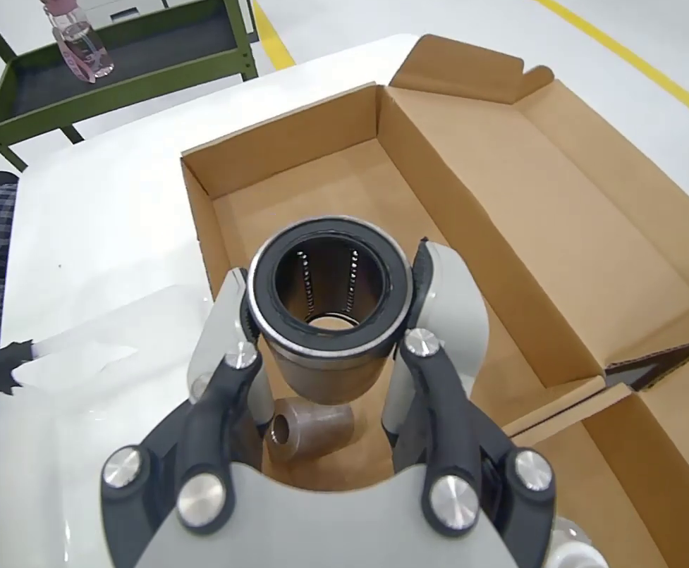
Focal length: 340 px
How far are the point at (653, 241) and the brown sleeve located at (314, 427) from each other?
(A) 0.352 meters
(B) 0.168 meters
(A) 0.352 meters
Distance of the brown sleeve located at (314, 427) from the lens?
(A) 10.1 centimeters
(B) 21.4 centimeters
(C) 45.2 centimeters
(B) 21.4 centimeters
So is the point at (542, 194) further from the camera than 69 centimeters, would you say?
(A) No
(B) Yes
(A) No
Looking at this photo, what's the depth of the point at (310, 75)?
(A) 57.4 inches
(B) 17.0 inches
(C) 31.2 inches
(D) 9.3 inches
(B) 17.0 inches
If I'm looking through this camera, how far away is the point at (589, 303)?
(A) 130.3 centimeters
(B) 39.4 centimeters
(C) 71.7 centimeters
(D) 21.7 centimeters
(D) 21.7 centimeters
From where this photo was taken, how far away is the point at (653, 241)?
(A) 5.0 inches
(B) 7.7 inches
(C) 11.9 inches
(C) 11.9 inches
